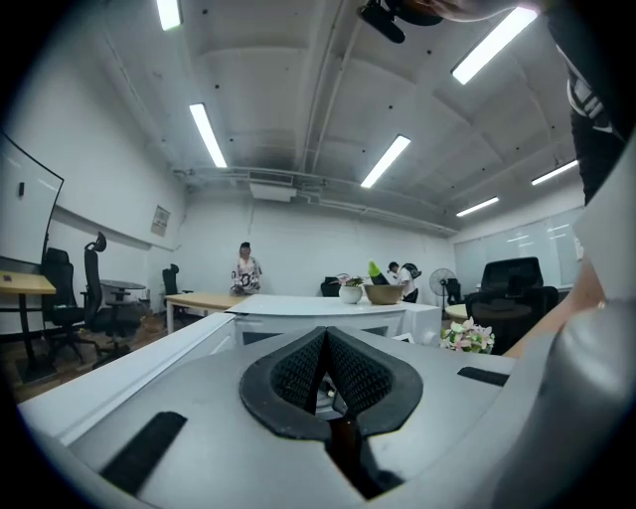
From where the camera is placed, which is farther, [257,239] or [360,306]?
[257,239]

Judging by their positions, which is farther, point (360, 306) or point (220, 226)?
point (220, 226)

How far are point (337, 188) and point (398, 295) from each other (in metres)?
3.757

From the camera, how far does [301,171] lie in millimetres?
2947

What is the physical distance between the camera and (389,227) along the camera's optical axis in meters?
4.064

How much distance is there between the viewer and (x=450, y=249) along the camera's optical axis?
4462mm

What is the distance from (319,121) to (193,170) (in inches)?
102.56

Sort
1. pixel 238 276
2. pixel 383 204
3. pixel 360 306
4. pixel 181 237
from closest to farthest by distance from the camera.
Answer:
pixel 360 306
pixel 238 276
pixel 181 237
pixel 383 204

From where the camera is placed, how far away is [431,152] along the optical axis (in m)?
2.411

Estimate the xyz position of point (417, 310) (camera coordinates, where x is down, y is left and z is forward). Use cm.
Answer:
(12.3, -21.1, 28.3)

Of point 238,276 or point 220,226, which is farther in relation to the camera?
point 220,226

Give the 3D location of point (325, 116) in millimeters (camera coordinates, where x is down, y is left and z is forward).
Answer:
(-2093, -71, 1810)

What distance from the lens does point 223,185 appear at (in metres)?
3.219

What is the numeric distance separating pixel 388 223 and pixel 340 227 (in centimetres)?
150.7

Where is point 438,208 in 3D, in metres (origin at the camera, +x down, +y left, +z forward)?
(-1.274, -3.260, 3.436)

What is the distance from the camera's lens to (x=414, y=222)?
13.099 feet

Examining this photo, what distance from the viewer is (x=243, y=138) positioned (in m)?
2.189

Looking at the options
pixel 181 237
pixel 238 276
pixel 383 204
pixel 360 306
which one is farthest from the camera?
pixel 383 204

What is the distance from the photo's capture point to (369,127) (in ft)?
6.984

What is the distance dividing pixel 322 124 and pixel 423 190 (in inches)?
135.21

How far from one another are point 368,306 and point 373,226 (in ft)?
12.876

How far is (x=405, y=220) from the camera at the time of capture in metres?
3.907

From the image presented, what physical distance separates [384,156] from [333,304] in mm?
2379
